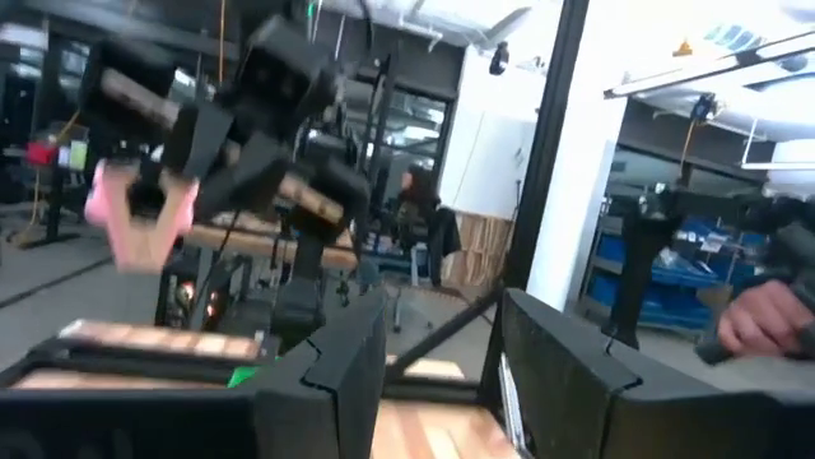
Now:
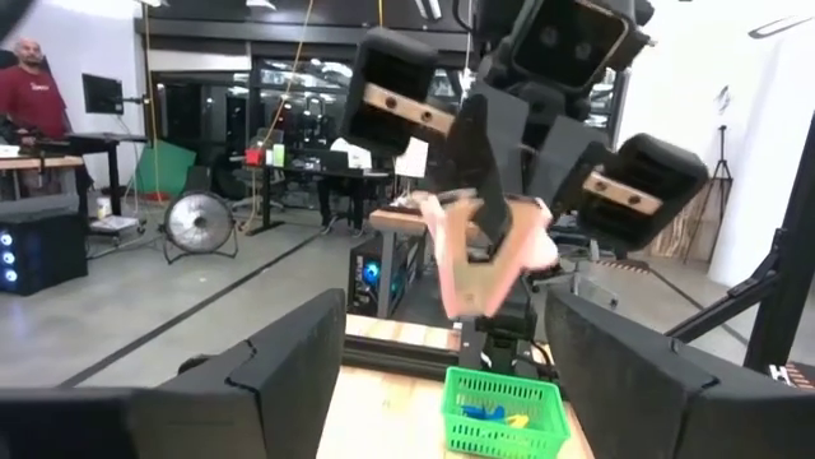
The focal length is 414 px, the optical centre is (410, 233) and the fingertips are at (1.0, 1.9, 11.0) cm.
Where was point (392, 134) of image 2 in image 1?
[138, 125]
